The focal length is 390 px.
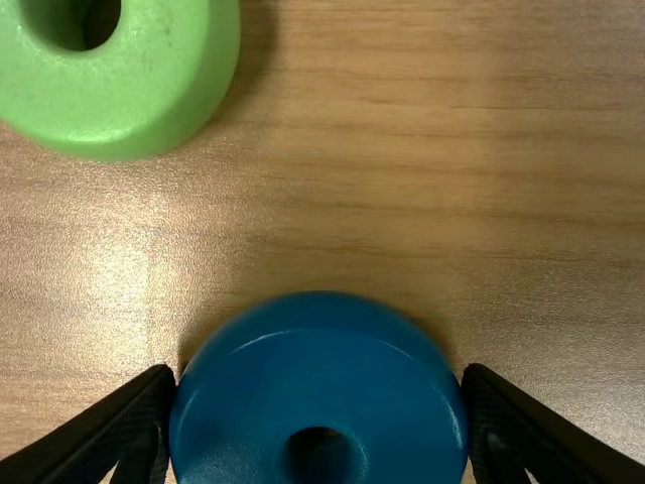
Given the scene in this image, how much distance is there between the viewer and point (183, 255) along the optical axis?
9.6 centimetres

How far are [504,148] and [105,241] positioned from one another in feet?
0.320

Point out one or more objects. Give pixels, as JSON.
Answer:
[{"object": "dark blue ring", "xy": [242, 404]}]

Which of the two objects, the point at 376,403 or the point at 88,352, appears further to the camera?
the point at 88,352

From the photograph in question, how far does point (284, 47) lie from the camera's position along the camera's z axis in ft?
0.282

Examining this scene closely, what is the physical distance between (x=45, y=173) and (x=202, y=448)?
73 millimetres

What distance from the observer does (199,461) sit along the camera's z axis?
0.083 m

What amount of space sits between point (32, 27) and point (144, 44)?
2.1 cm

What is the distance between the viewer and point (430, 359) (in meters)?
0.083

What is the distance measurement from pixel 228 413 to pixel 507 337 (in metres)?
0.070

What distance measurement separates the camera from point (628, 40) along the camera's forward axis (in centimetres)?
8.4

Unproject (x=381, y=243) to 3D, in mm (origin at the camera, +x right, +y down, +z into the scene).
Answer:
(16, 0, 94)

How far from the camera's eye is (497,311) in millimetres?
97

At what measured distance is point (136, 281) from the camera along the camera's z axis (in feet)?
0.319

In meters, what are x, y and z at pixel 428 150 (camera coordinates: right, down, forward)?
(0.026, -0.021, 0.090)

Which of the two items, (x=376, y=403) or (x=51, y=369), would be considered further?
(x=51, y=369)

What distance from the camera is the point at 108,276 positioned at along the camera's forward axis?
0.097m
